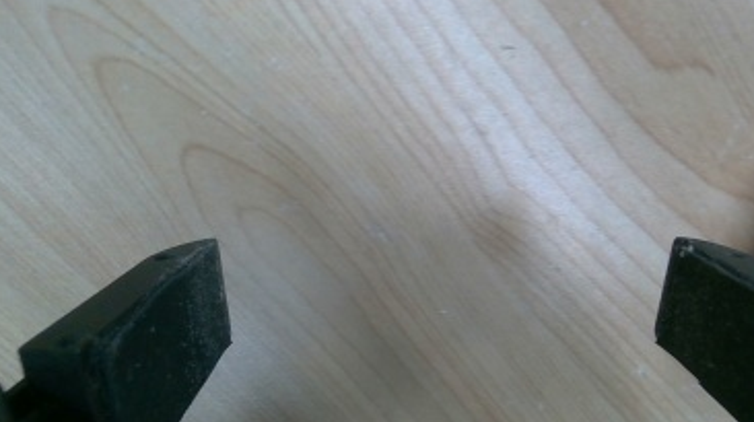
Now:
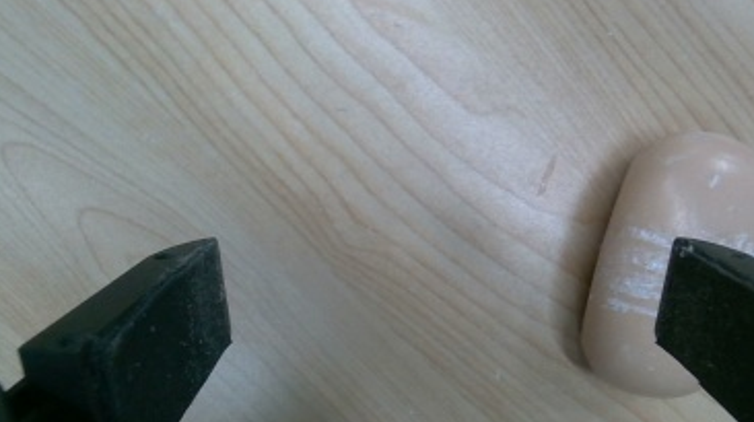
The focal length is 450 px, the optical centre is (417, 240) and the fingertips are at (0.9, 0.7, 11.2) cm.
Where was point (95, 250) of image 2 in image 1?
[199, 197]
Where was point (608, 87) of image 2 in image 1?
out of view
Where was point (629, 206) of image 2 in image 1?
out of view
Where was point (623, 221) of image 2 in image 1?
out of view
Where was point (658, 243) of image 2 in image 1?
out of view
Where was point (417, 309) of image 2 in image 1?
[563, 291]
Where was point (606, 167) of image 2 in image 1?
out of view
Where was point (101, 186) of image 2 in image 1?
[213, 119]
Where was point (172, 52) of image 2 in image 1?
out of view
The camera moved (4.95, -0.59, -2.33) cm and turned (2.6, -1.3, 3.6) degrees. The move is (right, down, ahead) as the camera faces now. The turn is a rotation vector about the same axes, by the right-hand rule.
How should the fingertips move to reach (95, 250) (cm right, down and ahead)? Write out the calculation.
In image 1: (199, 197)
Lens distortion: small
Without the rotation = (199, 197) rotated by (-2.6, 1.3, -3.6) degrees = (210, 231)
Parallax in x = 210 − 95 = 115 px
Pixels from centre = 210 − 417 = -207 px
Depth = (focal length × move right − pixels from centre × move ahead) / parallax = (450 × 4.95 − (-207) × (-2.33)) / 115 = (2227.5 − 482.31) / 115 = 1745.19 / 115 = 15.2 cm
Right of the camera = (x − centre x) × depth / focal length = (95 − 417) × 15.2 / 450 = -10.9 cm
Down from the camera = (y − centre y) × depth / focal length = (250 − 240) × 15.2 / 450 = 0.3 cm
From the fingertips = (right, down, depth) − fingertips = (-10.9, 0.3, 15.2) − (0.9, 0.7, 11.2) = (-11.8, -0.4, 4.0) cm
Would closing now pinch that exact spot? no
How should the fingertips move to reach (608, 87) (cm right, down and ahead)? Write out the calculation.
In image 1: out of view, so can't triangulate
Estimated depth ≈ 15.4 cm
Right of the camera = (x − centre x) × depth / focal length = (608 − 417) × 15.4 / 450 = 6.5 cm
Down from the camera = (y − centre y) × depth / focal length = (87 − 240) × 15.4 / 450 = -5.2 cm
From the fingertips = (right, down, depth) − fingertips = (6.5, -5.2, 15.4) − (0.9, 0.7, 11.2) = (5.6, -5.9, 4.2) cm
Would closing now pinch that exact spot? no
